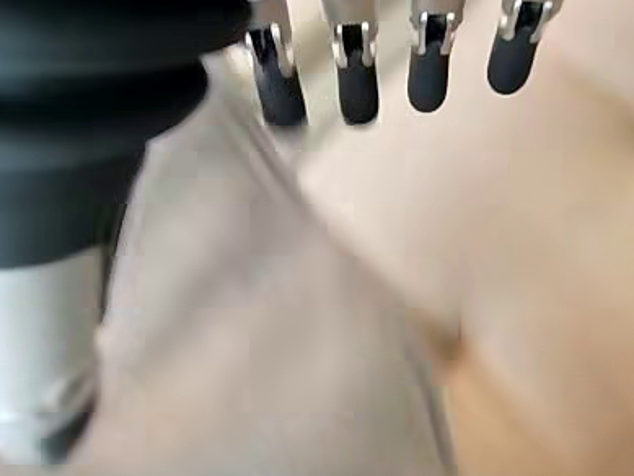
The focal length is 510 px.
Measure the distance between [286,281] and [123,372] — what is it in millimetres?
117

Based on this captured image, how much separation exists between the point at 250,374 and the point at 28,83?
288 millimetres

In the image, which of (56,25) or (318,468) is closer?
(56,25)

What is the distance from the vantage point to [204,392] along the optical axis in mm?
320

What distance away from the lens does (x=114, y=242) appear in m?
0.091

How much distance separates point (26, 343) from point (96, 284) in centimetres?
1.5

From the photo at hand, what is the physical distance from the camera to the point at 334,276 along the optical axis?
1.094 feet

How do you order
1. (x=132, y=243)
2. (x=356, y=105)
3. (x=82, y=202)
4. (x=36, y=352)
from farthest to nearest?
1. (x=132, y=243)
2. (x=356, y=105)
3. (x=36, y=352)
4. (x=82, y=202)

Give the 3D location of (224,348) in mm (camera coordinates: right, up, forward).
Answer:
(-57, -68, 330)

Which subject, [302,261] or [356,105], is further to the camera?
[302,261]

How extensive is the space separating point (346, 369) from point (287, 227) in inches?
3.91

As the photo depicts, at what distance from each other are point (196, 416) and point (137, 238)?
13.3cm

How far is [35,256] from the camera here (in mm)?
80

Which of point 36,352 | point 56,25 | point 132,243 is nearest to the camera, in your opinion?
point 56,25

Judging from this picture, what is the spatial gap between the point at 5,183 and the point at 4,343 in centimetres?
4.2

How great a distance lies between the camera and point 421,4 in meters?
0.148

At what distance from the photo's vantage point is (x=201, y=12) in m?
0.055

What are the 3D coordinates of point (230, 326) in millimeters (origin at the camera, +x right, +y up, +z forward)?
(-54, -56, 334)

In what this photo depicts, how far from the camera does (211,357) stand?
329mm

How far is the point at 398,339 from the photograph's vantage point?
12.51 inches

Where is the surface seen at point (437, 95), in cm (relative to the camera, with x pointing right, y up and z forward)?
(4.3, 5.1, 18.0)

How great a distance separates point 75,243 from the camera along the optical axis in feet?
0.268

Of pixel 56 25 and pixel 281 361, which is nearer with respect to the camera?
pixel 56 25
